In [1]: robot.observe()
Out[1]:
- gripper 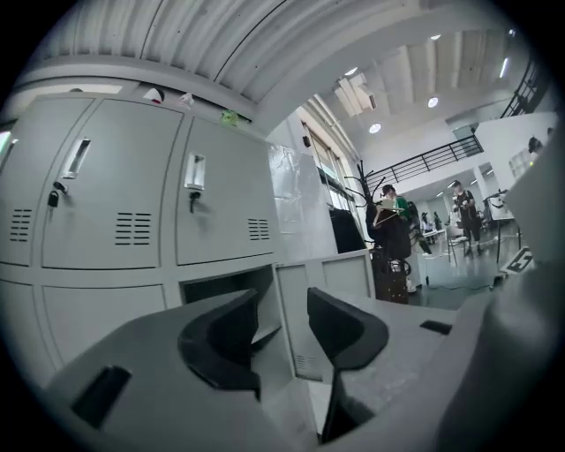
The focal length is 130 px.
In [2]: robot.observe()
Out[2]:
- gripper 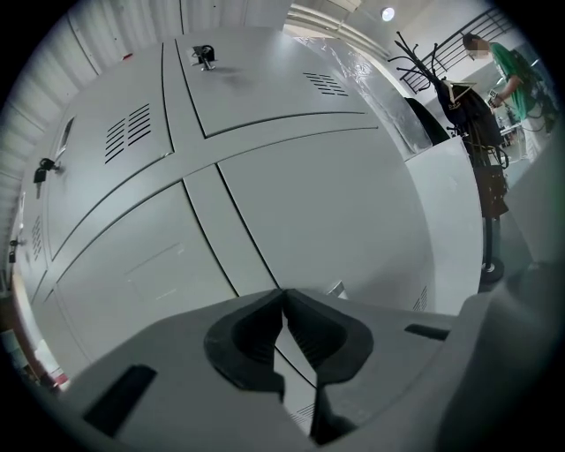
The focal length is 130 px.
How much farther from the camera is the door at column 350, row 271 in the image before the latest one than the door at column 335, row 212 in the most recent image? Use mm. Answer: 162
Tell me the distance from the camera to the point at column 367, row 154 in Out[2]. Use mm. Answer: 151
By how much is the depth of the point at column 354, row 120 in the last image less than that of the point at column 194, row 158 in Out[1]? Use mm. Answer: 123
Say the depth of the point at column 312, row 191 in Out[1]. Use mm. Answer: 723
